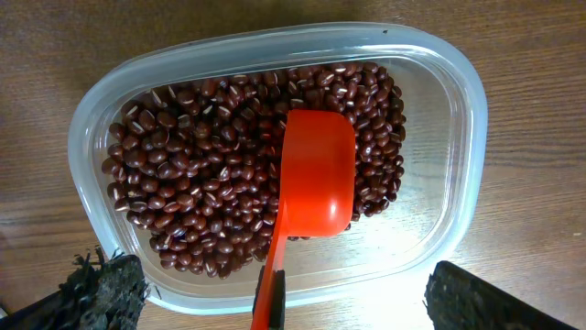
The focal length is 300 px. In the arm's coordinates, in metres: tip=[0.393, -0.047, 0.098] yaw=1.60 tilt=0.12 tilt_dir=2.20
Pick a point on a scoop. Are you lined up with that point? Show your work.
Scoop: at (316, 197)
Spot straight below the gripper: (283, 221)
Error right in the image ≈ 0.013 m
Error up in the image ≈ 0.012 m
Image right, in the arm's axes = (cos(yaw), sin(yaw)) = (cos(1.60), sin(1.60)) = (-0.029, 1.000)
Image up, in the arm's axes = (-sin(yaw), cos(yaw)) = (-1.000, -0.029)
Move = error right * image right + error up * image up = 0.013 * (-0.029, 1.000) + 0.012 * (-1.000, -0.029) = (-0.012, 0.013) m
Goal = tip + move = (0.393, -0.047) + (-0.012, 0.013) = (0.381, -0.034) m
Distance to move = sqrt((-0.012)^2 + 0.013^2) = 0.018 m
Lined up (within 0.02 m)? 0.018 < 0.02, so yes
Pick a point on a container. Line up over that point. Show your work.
Container: at (385, 253)
Spot straight below the gripper: (283, 221)
Error right in the image ≈ 0.085 m
Error up in the image ≈ -0.081 m
Image right, in the arm's axes = (cos(yaw), sin(yaw)) = (cos(1.60), sin(1.60)) = (-0.029, 1.000)
Image up, in the arm's axes = (-sin(yaw), cos(yaw)) = (-1.000, -0.029)
Move = error right * image right + error up * image up = 0.085 * (-0.029, 1.000) + (-0.081) * (-1.000, -0.029) = (0.079, 0.087) m
Goal = tip + move = (0.393, -0.047) + (0.079, 0.087) = (0.472, 0.040) m
Distance to move = sqrt(0.079^2 + 0.087^2) = 0.118 m
Lined up before moving (within 0.02 m)? 0.118 >= 0.02, so no
